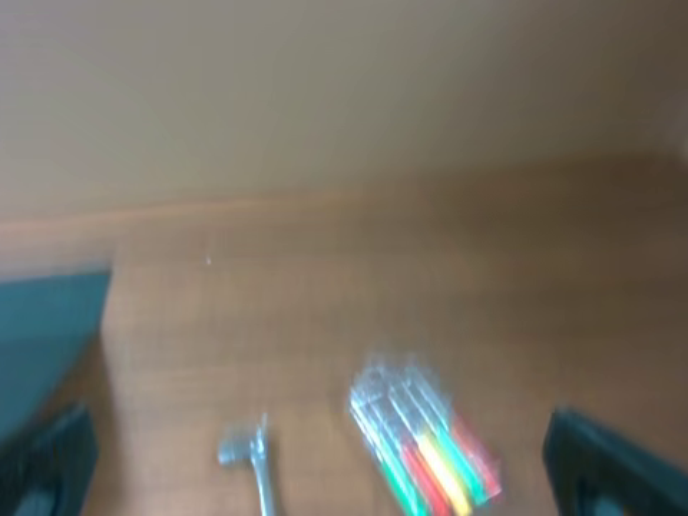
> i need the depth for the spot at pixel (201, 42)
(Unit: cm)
About 42.9 cm.
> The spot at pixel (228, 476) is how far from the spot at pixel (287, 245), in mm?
About 225 mm.
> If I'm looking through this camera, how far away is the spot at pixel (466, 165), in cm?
About 56.7 cm.
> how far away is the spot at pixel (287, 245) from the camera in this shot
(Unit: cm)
About 47.2 cm.
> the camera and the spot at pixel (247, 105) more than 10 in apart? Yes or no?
Yes.
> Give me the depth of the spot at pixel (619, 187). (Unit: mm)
About 546 mm.
